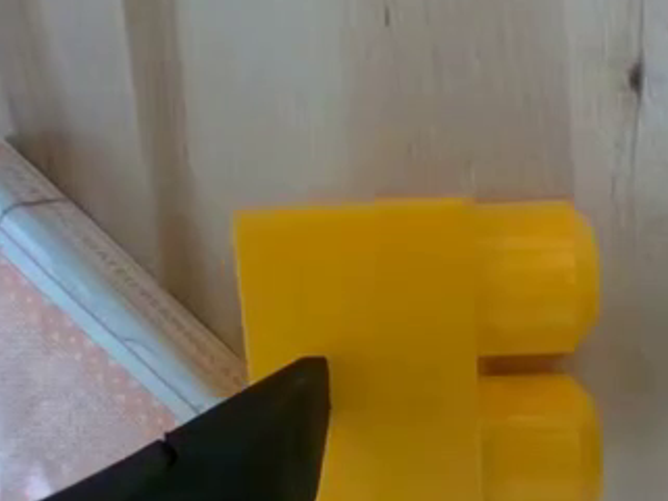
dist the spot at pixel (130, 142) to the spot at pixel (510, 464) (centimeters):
10
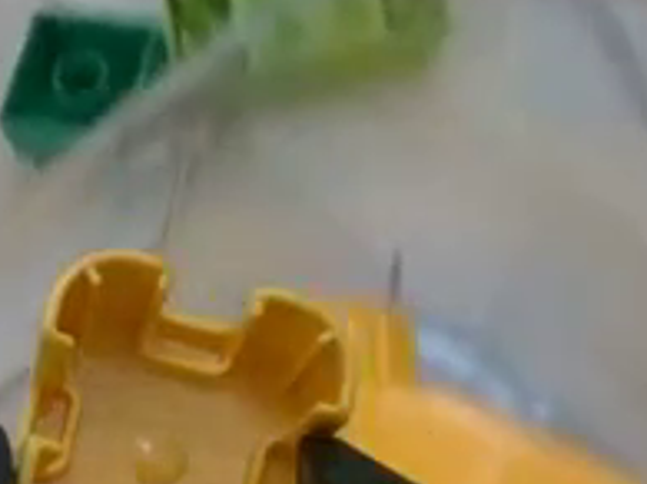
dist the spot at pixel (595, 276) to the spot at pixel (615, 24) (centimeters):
6
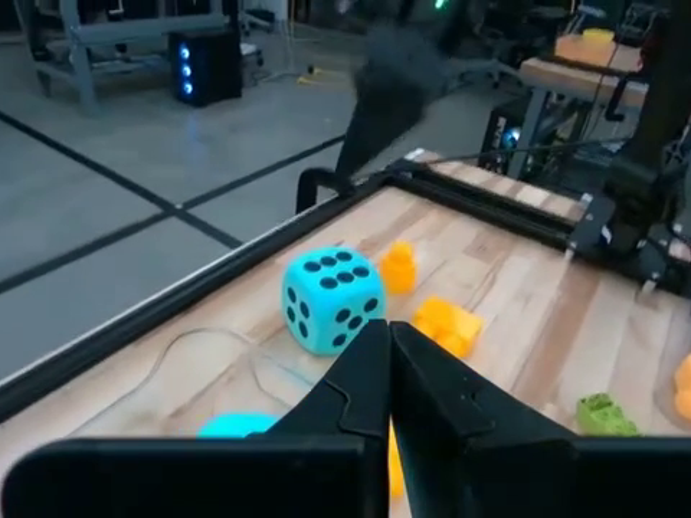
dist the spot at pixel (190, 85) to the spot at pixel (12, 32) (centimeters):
236
